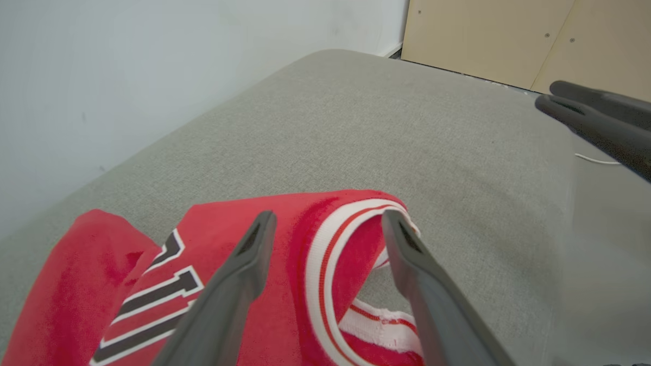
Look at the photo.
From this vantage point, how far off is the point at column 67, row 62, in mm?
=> 355 millimetres.
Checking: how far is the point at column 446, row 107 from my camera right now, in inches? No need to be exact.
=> 15 inches.
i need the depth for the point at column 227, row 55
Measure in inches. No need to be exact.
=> 22 inches.
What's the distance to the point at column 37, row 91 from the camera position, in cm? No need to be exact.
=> 34 centimetres.
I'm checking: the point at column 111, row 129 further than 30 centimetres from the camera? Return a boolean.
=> True
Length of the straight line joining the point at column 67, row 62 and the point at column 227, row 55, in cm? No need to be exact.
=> 28 centimetres.
